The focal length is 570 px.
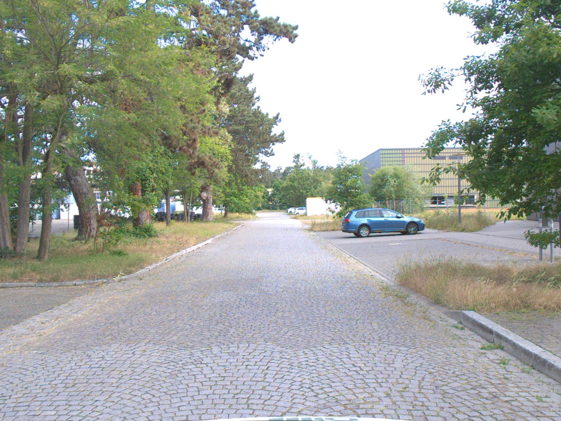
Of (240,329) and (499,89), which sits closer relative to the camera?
(240,329)

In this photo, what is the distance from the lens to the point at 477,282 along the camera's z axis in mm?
8738

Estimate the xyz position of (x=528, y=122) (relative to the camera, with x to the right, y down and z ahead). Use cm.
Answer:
(382, -129, 870)

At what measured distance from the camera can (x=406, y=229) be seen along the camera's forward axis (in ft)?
100

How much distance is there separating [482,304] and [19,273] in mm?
9945

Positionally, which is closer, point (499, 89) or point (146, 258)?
point (499, 89)

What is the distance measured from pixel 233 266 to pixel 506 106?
28.1 ft

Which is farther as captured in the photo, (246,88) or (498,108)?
(246,88)

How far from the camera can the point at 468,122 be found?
9991 mm

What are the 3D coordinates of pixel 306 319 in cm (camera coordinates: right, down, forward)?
(37, 145, 790)

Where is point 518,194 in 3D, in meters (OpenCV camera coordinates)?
(4.61, -0.29, 10.93)

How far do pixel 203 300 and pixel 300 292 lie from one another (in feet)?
6.35

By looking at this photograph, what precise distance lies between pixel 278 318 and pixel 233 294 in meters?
2.53

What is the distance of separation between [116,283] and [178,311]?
4.84m

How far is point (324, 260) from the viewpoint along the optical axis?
17.4 meters

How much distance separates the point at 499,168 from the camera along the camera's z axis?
10.5 meters

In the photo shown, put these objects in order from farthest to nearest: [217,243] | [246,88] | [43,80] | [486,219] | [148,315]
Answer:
[246,88] > [486,219] > [217,243] > [43,80] > [148,315]

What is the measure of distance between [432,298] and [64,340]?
6028 millimetres

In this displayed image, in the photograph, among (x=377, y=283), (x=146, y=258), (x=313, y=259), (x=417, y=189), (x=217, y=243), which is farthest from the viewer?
(x=417, y=189)

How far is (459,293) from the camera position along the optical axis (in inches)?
345

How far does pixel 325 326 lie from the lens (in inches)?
293

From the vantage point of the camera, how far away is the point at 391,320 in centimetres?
796

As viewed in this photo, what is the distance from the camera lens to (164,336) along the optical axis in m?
7.10
